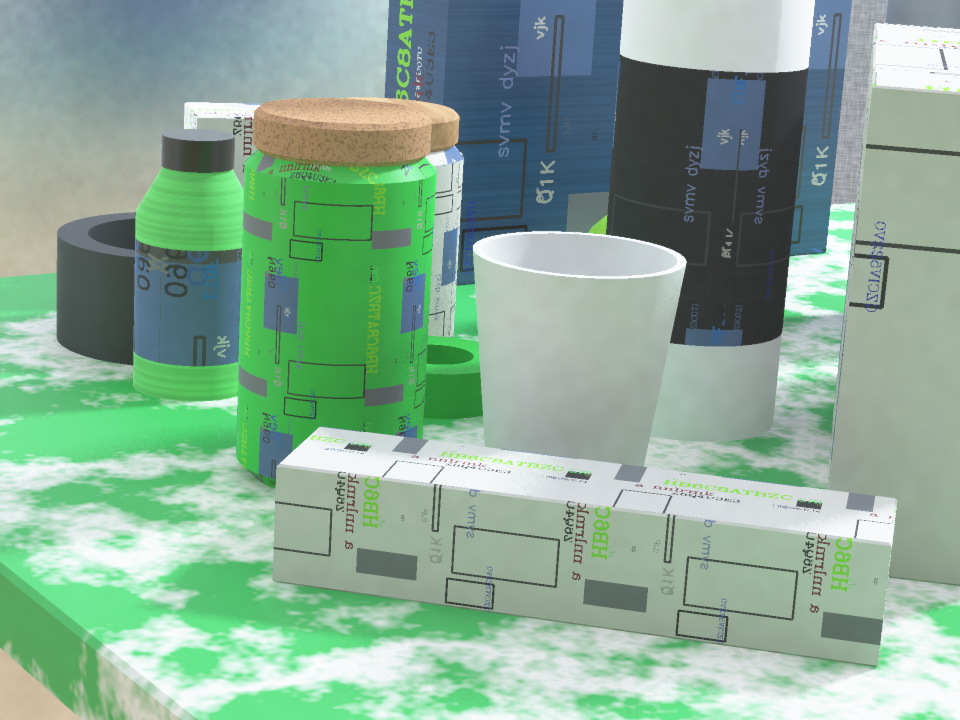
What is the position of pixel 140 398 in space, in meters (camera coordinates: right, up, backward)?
(-0.140, -0.016, -0.867)

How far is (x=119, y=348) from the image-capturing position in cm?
91.4

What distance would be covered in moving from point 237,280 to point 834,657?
32.8cm

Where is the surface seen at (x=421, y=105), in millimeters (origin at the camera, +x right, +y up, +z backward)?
(-27, 116, -959)

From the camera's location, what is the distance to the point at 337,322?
29.08 inches

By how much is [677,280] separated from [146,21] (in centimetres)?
63.1

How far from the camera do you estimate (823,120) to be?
1.21m

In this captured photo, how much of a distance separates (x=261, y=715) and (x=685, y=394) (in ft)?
1.03

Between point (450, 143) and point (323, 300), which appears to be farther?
point (450, 143)

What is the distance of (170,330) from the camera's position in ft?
2.82

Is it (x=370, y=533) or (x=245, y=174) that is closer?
(x=370, y=533)

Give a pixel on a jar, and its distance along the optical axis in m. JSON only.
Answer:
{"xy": [333, 275], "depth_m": 0.734}

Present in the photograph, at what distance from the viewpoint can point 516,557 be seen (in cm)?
65.6

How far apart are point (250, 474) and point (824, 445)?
0.24m

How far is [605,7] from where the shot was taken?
1.10 metres

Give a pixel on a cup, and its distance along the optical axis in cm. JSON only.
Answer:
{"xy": [573, 341], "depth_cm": 71.0}

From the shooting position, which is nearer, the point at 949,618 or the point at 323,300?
the point at 949,618

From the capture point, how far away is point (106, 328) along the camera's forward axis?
91.4 cm

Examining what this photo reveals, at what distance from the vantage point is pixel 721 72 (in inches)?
32.09
